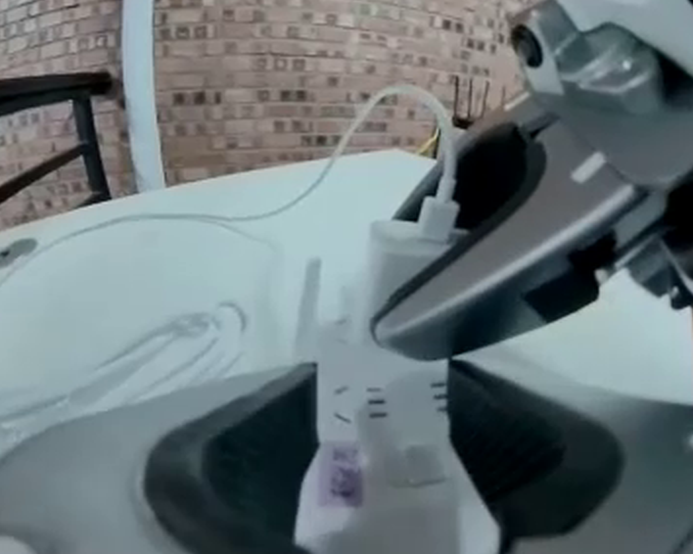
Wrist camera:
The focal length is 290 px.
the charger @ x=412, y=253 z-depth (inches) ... 4.8
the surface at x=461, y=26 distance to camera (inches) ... 36.3
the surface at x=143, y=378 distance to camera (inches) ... 5.7
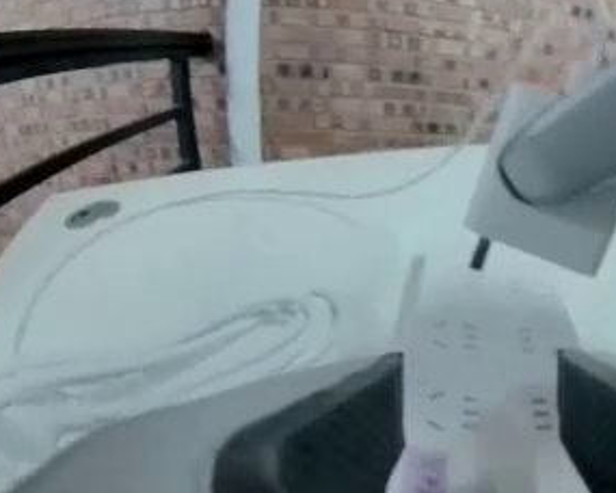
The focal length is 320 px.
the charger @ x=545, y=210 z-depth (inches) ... 3.2
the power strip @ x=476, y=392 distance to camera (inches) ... 4.7
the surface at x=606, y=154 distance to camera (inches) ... 2.1
